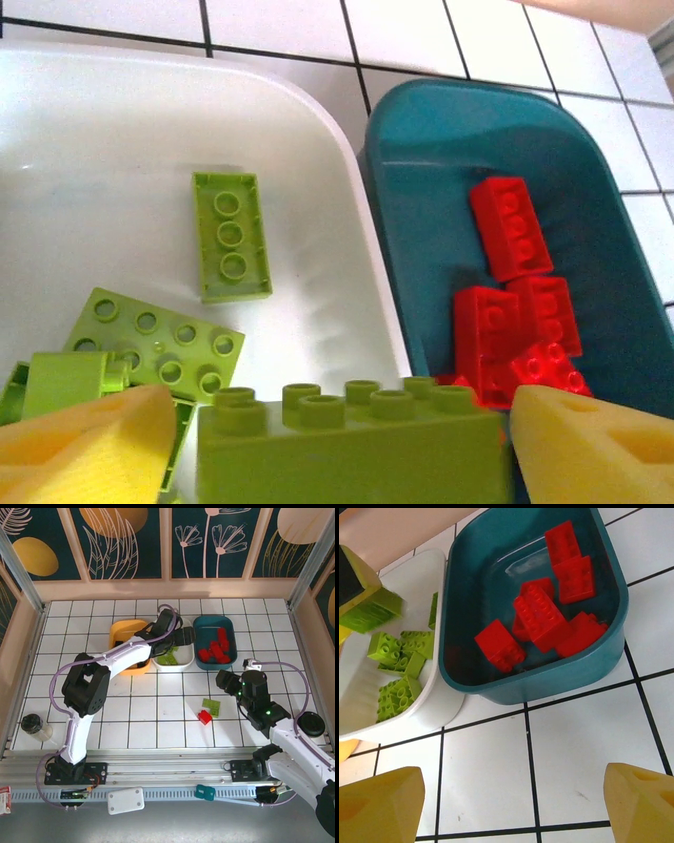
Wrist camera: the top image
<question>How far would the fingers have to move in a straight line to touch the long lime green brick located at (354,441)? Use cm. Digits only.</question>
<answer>1.3</answer>
